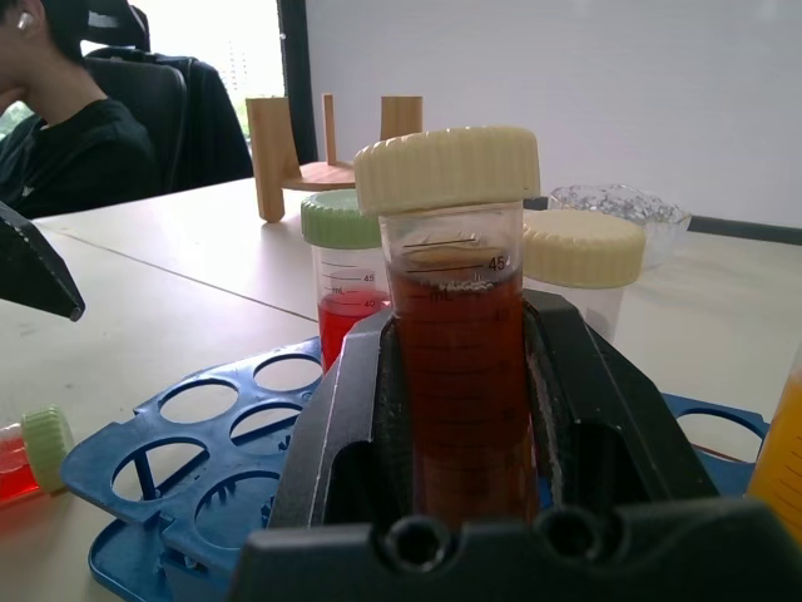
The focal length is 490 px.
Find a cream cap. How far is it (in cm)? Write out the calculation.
Location: (469, 166)
Edges: (355, 178), (538, 159)
Size in the image = √((538 − 355)² + (178 − 159)²) = 184 px
Actual size ≈ 3.1 cm
Depth = focal length × actual size / size in the image = 490 × 3.1 / 184 = 8.3 cm
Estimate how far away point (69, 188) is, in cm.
81.8
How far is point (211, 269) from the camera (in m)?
0.429
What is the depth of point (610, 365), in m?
0.071
